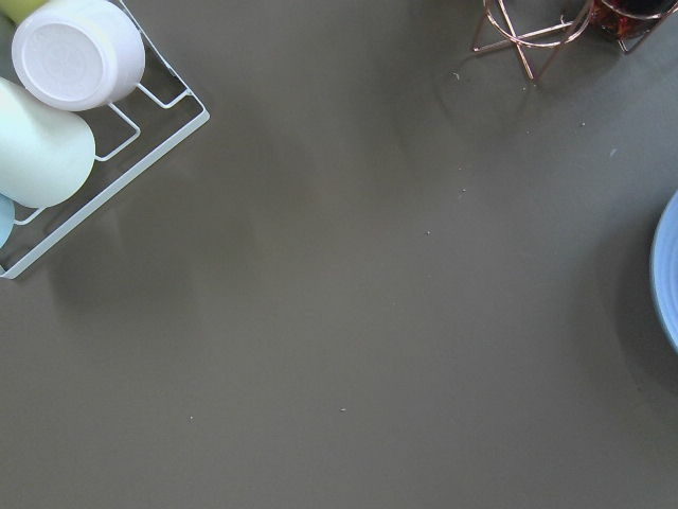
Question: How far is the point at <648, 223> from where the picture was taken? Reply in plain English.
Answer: The distance between the lens and the point at <648, 223> is 16.3 inches.

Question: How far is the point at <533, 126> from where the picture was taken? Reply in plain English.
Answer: The distance between the lens and the point at <533, 126> is 17.0 inches.

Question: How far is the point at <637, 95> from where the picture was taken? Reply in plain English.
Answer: The distance between the lens and the point at <637, 95> is 17.0 inches.

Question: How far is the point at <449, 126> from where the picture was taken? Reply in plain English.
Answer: The distance between the lens and the point at <449, 126> is 17.1 inches.

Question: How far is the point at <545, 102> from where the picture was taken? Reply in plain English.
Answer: The distance between the lens and the point at <545, 102> is 17.1 inches.

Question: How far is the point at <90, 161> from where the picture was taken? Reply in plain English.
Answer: The distance between the lens and the point at <90, 161> is 13.7 inches.

